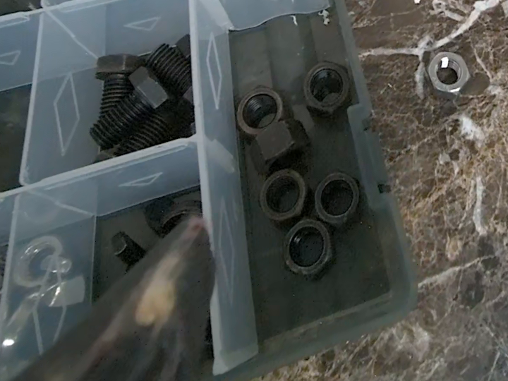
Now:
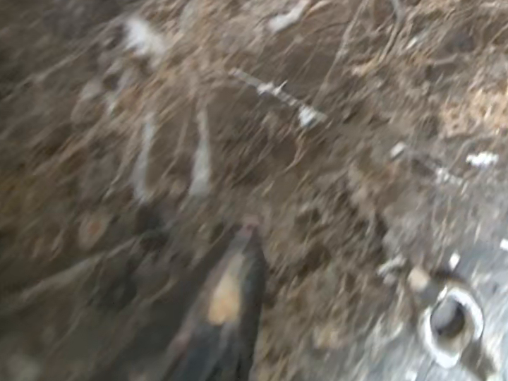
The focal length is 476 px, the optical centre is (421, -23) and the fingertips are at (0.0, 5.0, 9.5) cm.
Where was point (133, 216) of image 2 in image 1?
[476, 244]
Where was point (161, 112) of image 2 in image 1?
[486, 177]
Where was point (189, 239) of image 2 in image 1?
out of view
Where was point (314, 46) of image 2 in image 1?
out of view
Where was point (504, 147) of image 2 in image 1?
out of view
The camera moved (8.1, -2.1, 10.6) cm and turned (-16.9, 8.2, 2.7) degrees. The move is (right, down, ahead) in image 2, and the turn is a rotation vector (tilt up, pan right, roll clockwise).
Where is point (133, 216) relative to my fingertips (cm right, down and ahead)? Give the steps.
Match in image 1: (476, 244)
Lens distortion: small
Without the rotation = (476, 244) rotated by (16.9, -8.2, -2.7) degrees = (413, 79)
Parallax in x = 413 − 133 = 280 px
Pixels from centre = 413 − 421 = -8 px
Depth = (focal length × move right − pixels from centre × move ahead) / parallax = (476 × 8.1 − (-8) × 10.6) / 280 = (3855.6 − (-84.8)) / 280 = 3940.4 / 280 = 14.1 cm
Right of the camera ≈ -8.6 cm
Down from the camera ≈ 6.7 cm
Offset = (right, down, depth) − fingertips = (-8.6, 6.7, 14.1) − (0.0, 5.0, 9.5) = (-8.6, 1.7, 4.6) cm
Between the fingers? no
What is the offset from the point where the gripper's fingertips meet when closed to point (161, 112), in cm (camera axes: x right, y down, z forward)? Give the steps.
Match in image 1: (486, 177)
Lens distortion: small
Without the rotation = (486, 177) rotated by (16.9, -8.2, -2.7) degrees = (420, 23)
Parallax in x = 420 − 161 = 259 px
Pixels from centre = 420 − 421 = -1 px
Depth = (focal length × move right − pixels from centre × move ahead) / parallax = (476 × 8.1 − (-1) × 10.6) / 259 = (3855.6 − (-10.6)) / 259 = 3866.2 / 259 = 14.9 cm
Right of the camera ≈ -8.1 cm
Down from the camera ≈ 4.0 cm
Offset = (right, down, depth) − fingertips = (-8.1, 4.0, 14.9) − (0.0, 5.0, 9.5) = (-8.1, -1.0, 5.4) cm
Between the fingers? no
